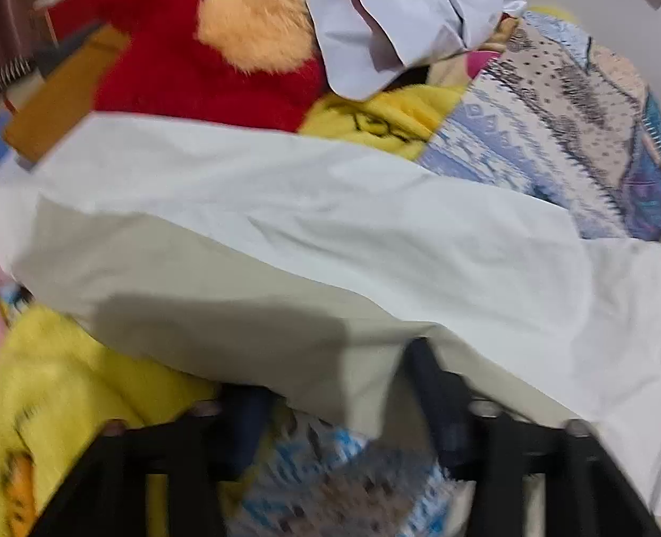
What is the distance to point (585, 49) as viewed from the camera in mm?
321

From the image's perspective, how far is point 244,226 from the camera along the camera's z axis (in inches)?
5.40

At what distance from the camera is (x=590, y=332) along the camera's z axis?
15.4 centimetres

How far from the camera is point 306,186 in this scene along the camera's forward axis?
0.509 ft

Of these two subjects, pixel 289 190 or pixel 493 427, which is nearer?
pixel 493 427

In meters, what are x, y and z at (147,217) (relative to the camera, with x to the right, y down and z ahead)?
(-0.080, -0.022, 0.126)

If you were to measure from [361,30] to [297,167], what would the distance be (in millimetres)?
203

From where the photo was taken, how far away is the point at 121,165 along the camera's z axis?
0.145 metres

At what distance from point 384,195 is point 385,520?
15.2 centimetres

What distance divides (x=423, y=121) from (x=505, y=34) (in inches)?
10.87

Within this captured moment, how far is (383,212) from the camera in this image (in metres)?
0.150

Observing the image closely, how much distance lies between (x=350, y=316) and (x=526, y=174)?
0.666 feet

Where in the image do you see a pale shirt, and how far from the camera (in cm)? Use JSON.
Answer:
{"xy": [398, 28], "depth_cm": 26.0}

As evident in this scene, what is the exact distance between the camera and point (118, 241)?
0.120 meters

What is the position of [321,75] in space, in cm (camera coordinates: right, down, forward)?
(-0.9, -16.1, 23.9)

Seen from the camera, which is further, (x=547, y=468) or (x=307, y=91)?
(x=307, y=91)

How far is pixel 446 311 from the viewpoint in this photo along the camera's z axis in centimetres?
14.0

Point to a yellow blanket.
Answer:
(74,400)

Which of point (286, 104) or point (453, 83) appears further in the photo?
point (453, 83)
